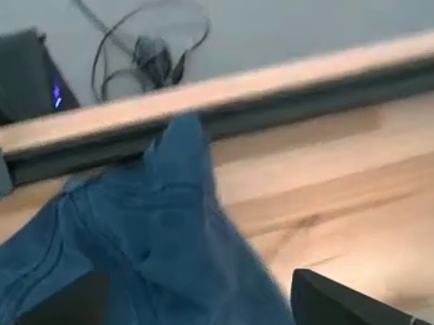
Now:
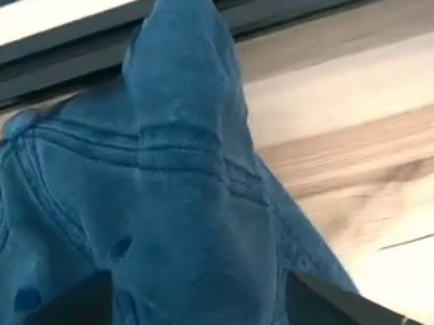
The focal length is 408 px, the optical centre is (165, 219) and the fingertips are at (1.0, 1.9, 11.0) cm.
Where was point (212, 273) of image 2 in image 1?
[200, 268]
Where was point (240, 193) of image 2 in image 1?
[216, 227]
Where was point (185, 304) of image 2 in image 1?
[185, 286]
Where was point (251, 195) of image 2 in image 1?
[221, 228]
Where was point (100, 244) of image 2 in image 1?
[131, 254]
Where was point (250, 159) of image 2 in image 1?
[219, 210]
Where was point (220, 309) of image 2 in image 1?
[205, 289]
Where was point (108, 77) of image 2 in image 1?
[131, 159]
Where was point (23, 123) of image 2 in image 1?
[77, 184]
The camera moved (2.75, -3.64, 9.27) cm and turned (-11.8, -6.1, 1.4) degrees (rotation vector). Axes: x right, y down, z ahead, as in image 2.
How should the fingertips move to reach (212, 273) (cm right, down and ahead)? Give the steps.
Match in image 1: (200, 268)
Lens distortion: small
Without the rotation = (200, 268) rotated by (11.8, 6.1, -1.4) degrees = (244, 182)
Disparity in y = 182 - 273 = -91 px
Pixels from centre = 182 - 219 = -37 px
Depth = (focal length · move down - pixels from centre · move ahead) / disparity = (408 · (-3.64) - (-37) · 9.27) / (-91) = (-1485.12 - (-342.99)) / (-91) = -1142.13 / (-91) = 12.6 cm
Right of the camera = (x - centre x) · depth / focal length = (212 - 165) · 12.6 / 408 = 1.5 cm
Down from the camera = (y - centre y) · depth / focal length = (273 - 219) · 12.6 / 408 = 1.7 cm
Offset = (right, down, depth) - fingertips = (1.5, 1.7, 12.6) - (1.0, 1.9, 11.0) = (0.5, -0.2, 1.6) cm
Would closing now pinch that exact spot? no
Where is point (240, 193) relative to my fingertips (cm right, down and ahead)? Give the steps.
Match in image 1: (216, 227)
Lens distortion: small
Without the rotation = (216, 227) rotated by (11.8, 6.1, -1.4) degrees = (262, 139)
Disparity in y = 139 - 193 = -54 px
Pixels from centre = 139 - 219 = -80 px
Depth = (focal length · move down - pixels from centre · move ahead) / disparity = (408 · (-3.64) - (-80) · 9.27) / (-54) = (-1485.12 - (-741.6)) / (-54) = -743.52 / (-54) = 13.8 cm
Right of the camera = (x - centre x) · depth / focal length = (240 - 165) · 13.8 / 408 = 2.5 cm
Down from the camera = (y - centre y) · depth / focal length = (193 - 219) · 13.8 / 408 = -0.9 cm
Offset = (right, down, depth) - fingertips = (2.5, -0.9, 13.8) - (1.0, 1.9, 11.0) = (1.5, -2.8, 2.8) cm
Would closing now pinch that exact spot? no
